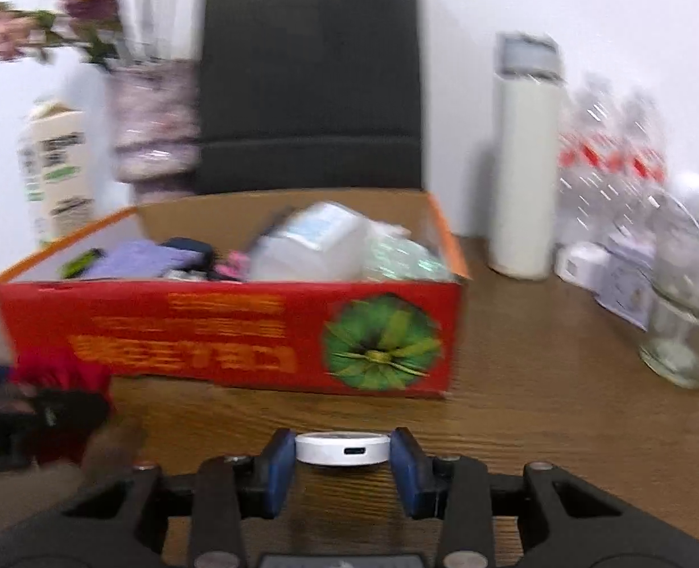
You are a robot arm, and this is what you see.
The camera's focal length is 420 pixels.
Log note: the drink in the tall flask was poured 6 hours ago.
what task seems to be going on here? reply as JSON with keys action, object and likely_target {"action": "holding, possibly to place", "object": "small white rounded device", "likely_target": "possibly the open red cardboard box"}
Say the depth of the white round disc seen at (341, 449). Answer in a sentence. It's 132 mm away.
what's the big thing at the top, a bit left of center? It looks like the backrest of a black chair.
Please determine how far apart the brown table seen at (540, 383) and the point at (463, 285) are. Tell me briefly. Roughly 94 mm.
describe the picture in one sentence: A gripper holds a small white rounded device over a brown wooden table, with a red open cardboard box of mixed items in front of it and bottles off to the right.
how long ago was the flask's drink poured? 6 hours ago
